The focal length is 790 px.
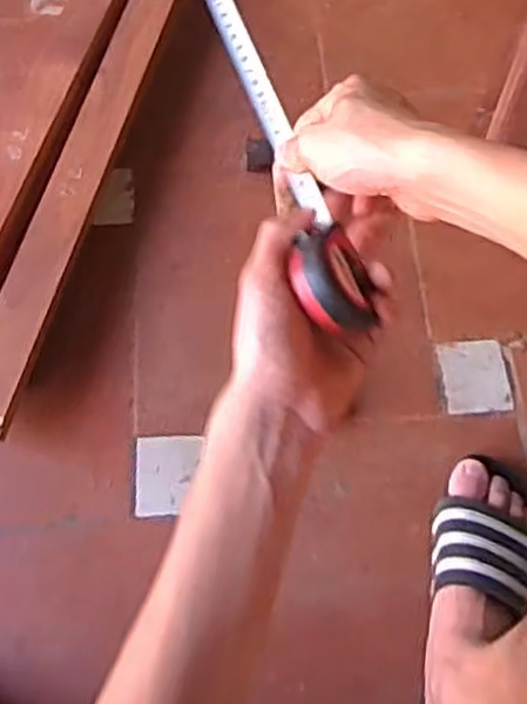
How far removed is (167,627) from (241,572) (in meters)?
0.044

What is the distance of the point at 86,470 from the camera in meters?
0.780

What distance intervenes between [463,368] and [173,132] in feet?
1.336

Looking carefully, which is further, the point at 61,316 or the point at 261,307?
the point at 61,316

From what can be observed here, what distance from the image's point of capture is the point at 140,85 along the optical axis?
842 mm

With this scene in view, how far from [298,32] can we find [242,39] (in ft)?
1.498

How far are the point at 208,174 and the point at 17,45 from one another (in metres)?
0.285

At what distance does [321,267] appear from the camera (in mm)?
441

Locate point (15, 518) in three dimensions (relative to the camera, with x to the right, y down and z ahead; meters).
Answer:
(-0.226, 0.143, 0.764)

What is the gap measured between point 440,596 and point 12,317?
0.440m

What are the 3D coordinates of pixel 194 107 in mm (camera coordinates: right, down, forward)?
(-82, -286, 886)

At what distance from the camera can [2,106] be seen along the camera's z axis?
85.6cm

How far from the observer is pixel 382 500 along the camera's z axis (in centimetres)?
78.6

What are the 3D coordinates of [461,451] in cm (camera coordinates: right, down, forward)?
(18.7, 8.6, 80.1)

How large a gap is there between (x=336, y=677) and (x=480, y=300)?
0.377 m

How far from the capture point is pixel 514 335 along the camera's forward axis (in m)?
0.827

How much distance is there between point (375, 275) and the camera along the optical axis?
45.6 cm

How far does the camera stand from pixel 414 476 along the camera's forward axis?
31.25 inches

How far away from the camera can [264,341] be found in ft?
1.436
